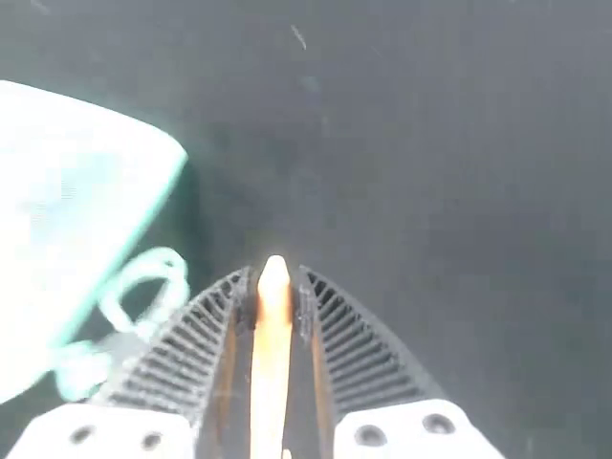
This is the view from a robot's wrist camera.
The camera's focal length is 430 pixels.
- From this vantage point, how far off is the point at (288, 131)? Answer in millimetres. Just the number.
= 318
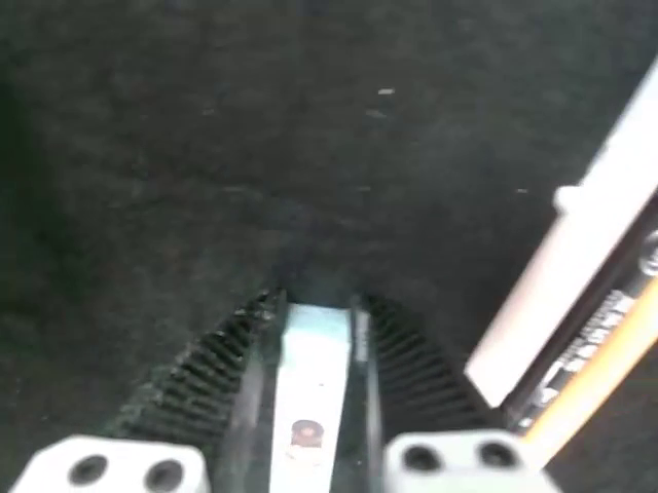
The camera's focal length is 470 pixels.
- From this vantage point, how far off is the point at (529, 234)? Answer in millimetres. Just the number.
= 115
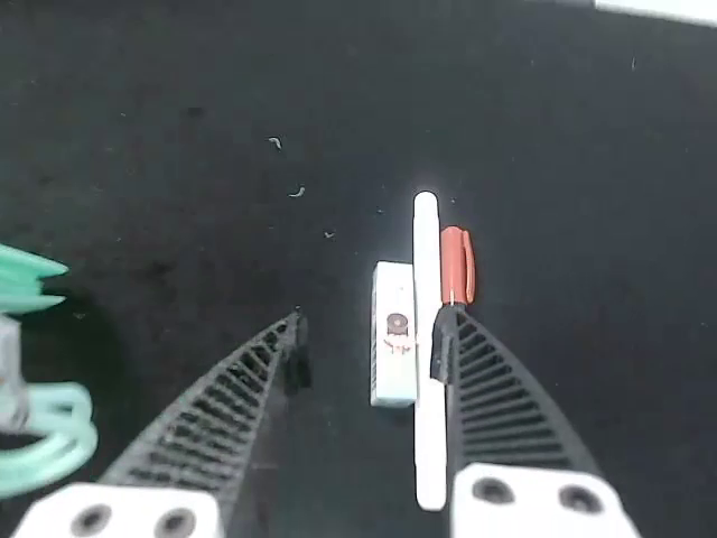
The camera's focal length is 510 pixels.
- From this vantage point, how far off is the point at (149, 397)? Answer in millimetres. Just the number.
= 204
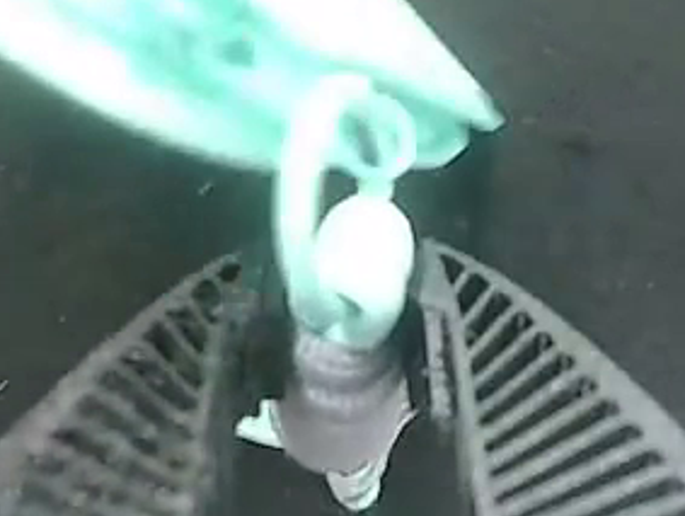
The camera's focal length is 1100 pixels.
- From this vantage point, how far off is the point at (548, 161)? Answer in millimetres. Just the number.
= 289
